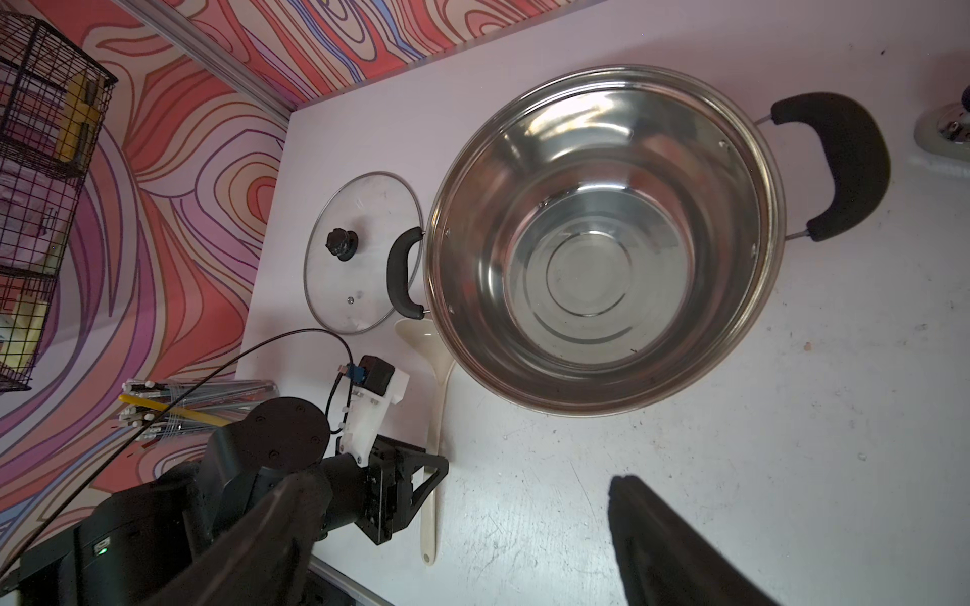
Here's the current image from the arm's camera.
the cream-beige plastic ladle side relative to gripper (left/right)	Left.
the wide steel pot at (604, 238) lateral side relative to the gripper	Right.
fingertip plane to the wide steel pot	11.6 in.
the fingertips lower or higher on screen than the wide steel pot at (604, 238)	Lower.
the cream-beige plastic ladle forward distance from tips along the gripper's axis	13.2 in.
